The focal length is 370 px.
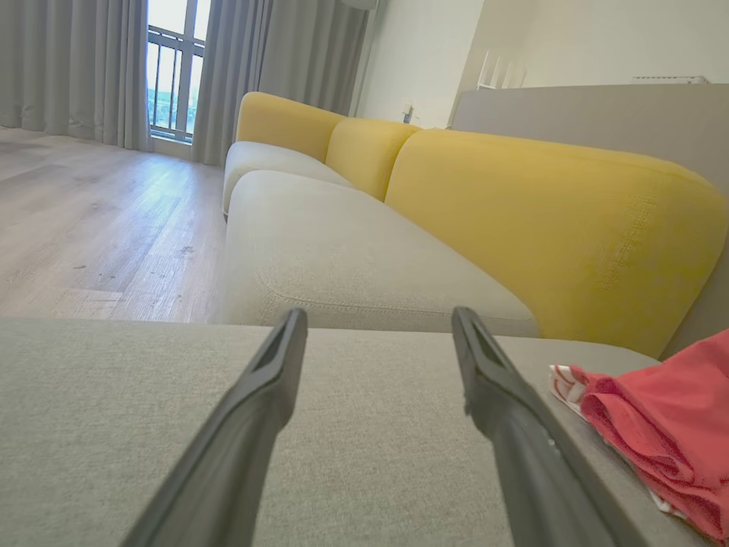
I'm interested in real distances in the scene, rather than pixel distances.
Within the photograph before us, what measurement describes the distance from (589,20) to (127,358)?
1.929 m

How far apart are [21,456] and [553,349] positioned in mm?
515

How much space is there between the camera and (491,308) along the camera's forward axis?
2.153ft

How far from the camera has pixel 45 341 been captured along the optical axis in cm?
26.6

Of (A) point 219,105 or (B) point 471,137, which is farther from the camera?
(A) point 219,105

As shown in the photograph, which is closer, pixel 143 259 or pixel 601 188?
pixel 601 188

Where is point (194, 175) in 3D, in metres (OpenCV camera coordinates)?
(-1.203, -0.697, 2.687)

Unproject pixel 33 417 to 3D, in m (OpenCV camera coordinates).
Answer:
(-0.180, 0.078, 0.195)

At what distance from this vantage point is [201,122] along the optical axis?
313.5 centimetres

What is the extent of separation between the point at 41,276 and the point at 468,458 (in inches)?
48.51

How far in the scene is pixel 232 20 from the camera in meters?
2.940

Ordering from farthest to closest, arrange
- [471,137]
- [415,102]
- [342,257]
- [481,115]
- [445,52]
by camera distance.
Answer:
[415,102] → [445,52] → [481,115] → [471,137] → [342,257]

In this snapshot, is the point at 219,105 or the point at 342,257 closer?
the point at 342,257

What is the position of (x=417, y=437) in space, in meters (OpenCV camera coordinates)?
(0.035, 0.111, 0.243)

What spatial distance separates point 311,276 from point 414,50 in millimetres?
2219

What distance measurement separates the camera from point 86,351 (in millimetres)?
264

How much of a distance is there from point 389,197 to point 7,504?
1520 mm

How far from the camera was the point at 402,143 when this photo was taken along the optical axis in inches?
64.09

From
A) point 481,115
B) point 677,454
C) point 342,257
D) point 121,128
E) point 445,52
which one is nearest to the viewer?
point 677,454

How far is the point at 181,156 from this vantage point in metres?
3.201

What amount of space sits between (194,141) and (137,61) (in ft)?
2.171

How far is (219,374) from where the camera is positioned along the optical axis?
26.6 cm

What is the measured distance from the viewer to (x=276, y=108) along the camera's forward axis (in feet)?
8.185
